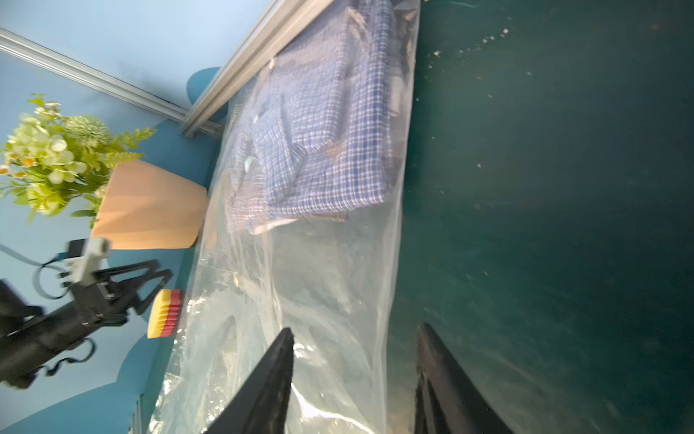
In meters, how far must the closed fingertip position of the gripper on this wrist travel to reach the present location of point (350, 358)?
0.09

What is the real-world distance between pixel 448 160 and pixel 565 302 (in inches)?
3.75

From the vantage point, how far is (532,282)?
0.12m

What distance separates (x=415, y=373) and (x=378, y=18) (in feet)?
0.77

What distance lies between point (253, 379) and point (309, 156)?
0.531 feet

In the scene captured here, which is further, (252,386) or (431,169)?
(431,169)

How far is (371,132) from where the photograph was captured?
171mm

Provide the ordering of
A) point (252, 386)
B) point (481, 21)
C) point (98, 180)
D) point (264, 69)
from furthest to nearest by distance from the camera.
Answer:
point (98, 180) → point (264, 69) → point (481, 21) → point (252, 386)

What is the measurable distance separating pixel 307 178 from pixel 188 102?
0.61 meters

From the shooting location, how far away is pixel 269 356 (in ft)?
0.26

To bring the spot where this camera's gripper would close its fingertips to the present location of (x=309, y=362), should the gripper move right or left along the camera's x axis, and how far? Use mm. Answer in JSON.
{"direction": "left", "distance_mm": 34}

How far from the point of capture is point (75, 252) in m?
0.38

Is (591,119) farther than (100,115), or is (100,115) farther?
(100,115)

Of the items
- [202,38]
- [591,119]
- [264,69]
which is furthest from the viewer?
[202,38]

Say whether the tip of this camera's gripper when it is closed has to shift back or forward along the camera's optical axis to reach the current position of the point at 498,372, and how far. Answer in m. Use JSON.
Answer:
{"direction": "forward", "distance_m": 0.025}

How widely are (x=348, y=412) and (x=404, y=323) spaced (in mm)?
69

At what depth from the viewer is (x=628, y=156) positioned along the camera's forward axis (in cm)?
10.6

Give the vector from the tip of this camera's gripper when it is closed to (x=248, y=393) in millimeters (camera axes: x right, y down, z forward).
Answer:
(-31, -5, -29)

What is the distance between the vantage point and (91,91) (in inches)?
22.95

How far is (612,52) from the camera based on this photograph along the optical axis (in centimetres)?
11.8

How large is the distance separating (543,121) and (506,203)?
0.04 metres

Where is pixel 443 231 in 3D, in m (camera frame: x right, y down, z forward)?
(0.063, 0.013, 0.157)

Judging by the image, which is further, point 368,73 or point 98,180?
point 98,180

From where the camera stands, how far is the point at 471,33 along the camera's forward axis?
0.584 ft

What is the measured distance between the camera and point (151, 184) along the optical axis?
52.6 cm

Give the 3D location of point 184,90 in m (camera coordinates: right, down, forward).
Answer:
(-0.379, -0.262, 0.572)

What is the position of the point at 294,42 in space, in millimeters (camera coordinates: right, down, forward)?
(-58, -177, 274)
